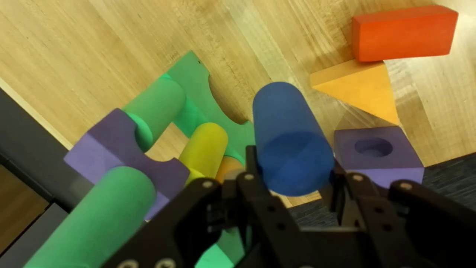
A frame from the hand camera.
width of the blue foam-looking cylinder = 1.4 in
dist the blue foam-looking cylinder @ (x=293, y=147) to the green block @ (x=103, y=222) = 4.2 in
